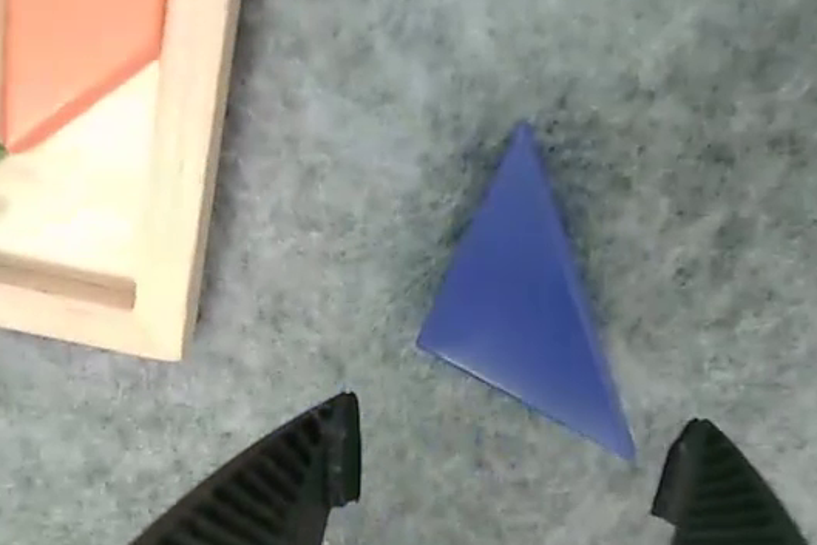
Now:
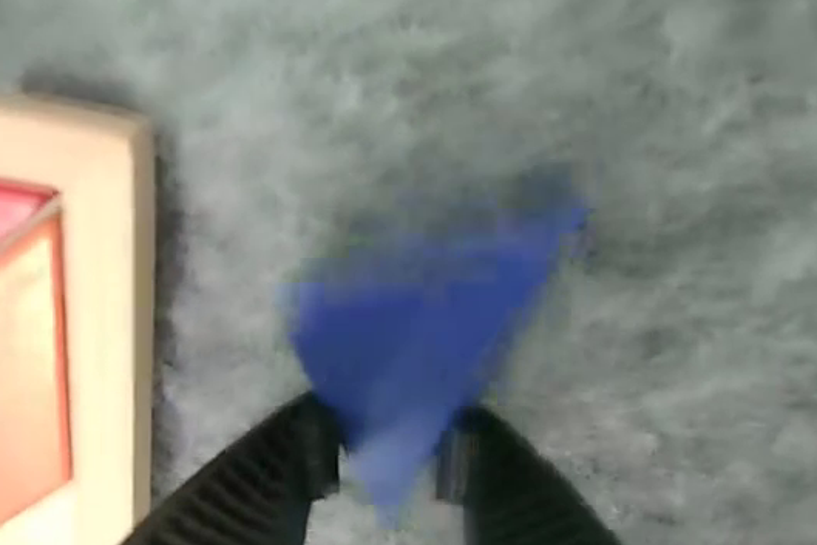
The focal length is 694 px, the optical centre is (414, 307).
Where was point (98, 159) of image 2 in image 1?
out of view
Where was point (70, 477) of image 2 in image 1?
[160, 54]
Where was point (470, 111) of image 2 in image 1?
out of view
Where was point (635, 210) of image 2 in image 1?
out of view
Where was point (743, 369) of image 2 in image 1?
out of view
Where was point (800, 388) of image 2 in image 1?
out of view
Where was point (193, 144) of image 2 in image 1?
out of view
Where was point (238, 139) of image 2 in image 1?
out of view
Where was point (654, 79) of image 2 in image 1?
out of view
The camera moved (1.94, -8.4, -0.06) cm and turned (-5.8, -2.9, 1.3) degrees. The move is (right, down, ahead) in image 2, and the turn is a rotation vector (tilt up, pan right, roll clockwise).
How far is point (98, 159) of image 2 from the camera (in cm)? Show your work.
Match in image 1: out of view, so can't triangulate
Depth ~ 9.2 cm
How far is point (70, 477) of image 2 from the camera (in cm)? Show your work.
Match in image 1: (160, 54)
Lens distortion: small
With the camera's turn undone = (160, 54) rotated by (5.8, 2.9, -1.3) degrees = (183, -18)
Parallax in y = -18 - 477 = -495 px
Pixels from centre = -18 - 307 = -325 px
Depth = (focal length * move down - pixels from centre * move ahead) / parallax = (694 * (-8.4) - (-325) * (-0.06)) / (-495) = (-5829.6 - 19.5) / (-495) = -5849.1 / (-495) = 11.8 cm
